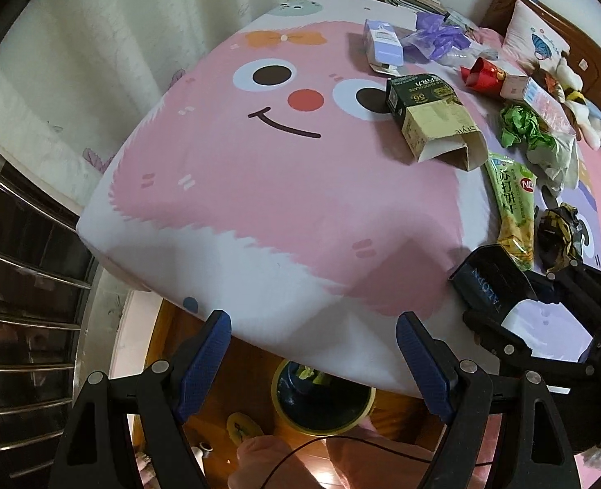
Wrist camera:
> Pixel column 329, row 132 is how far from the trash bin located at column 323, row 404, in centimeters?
71.0 centimeters
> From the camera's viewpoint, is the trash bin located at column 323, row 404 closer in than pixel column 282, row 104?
no
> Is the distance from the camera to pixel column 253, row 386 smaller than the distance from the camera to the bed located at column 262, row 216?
no
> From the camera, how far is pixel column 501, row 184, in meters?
0.162 meters
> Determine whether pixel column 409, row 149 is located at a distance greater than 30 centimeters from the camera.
no
